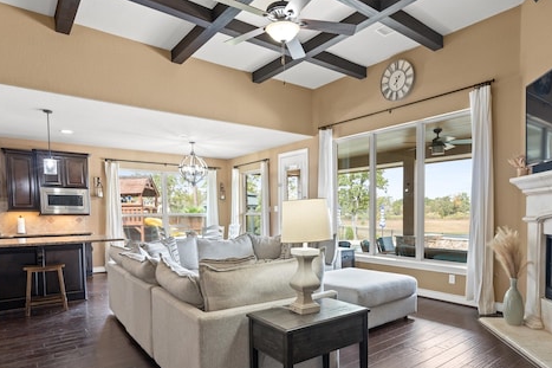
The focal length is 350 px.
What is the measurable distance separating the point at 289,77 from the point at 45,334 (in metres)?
4.78

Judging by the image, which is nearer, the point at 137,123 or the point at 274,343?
the point at 274,343

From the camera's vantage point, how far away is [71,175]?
24.0 feet

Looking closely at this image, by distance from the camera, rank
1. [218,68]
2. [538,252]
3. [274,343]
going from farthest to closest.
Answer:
[218,68], [538,252], [274,343]

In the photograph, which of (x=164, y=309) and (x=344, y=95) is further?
(x=344, y=95)

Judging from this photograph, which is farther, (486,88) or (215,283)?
(486,88)

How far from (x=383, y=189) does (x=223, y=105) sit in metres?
2.80

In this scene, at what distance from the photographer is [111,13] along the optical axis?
4136 millimetres

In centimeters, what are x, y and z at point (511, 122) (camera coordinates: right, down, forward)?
(267, -70, 375)

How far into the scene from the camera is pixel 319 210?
2098 mm

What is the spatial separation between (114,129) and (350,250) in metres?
4.36

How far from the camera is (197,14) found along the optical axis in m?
3.86

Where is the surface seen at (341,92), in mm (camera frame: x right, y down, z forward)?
(1149, -1566, 6046)

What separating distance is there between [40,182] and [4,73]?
364cm

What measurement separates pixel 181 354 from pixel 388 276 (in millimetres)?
2414

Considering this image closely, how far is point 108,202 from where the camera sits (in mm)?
7743

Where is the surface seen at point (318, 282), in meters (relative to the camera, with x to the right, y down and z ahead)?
(0.27, 0.61, 2.10)

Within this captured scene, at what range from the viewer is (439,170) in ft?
15.2

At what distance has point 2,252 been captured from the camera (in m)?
4.77

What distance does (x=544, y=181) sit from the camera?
9.80ft

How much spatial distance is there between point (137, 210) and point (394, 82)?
630cm

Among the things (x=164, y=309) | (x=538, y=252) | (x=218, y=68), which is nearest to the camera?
(x=164, y=309)

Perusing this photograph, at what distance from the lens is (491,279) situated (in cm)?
375
